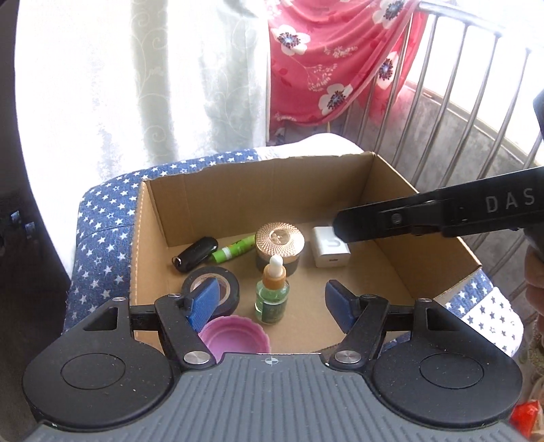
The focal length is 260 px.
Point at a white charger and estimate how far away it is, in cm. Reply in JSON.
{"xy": [330, 251], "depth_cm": 31.1}
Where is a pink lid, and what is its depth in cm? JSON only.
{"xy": [234, 336], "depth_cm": 24.3}
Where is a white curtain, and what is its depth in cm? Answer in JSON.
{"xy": [170, 85], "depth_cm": 70.6}
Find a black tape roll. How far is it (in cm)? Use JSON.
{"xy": [233, 294], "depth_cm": 26.8}
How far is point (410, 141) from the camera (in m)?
1.068
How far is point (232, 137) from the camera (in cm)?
111.8
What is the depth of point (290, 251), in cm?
28.2
